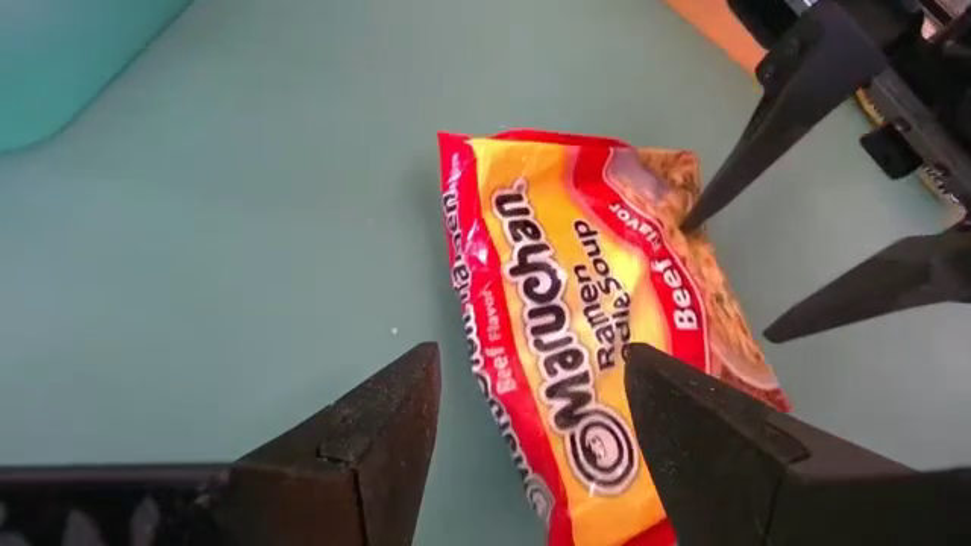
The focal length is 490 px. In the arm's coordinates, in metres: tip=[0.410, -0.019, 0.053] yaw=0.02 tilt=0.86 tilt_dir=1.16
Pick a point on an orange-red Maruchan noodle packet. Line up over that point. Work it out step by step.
Orange-red Maruchan noodle packet: at (584, 279)
Where the gripper would land: (496, 380)
Offset right in the image ≈ 0.027 m
Offset up in the image ≈ 0.030 m
Image right, in the arm's axes = (cos(yaw), sin(yaw)) = (cos(0.02), sin(0.02)) = (1.000, 0.020)
Image up, in the arm's axes = (-sin(yaw), cos(yaw)) = (-0.020, 1.000)
Move = offset right × image right + offset up × image up = 0.027 × (1.000, 0.020) + 0.030 × (-0.020, 1.000) = (0.026, 0.031) m
Target = tip + move = (0.410, -0.019) + (0.026, 0.031) = (0.436, 0.012) m
Length of the move = √(0.026² + 0.031²) = 0.040 m
Lined up before moving (within 0.02 m)? 0.040 ≥ 0.02, so no
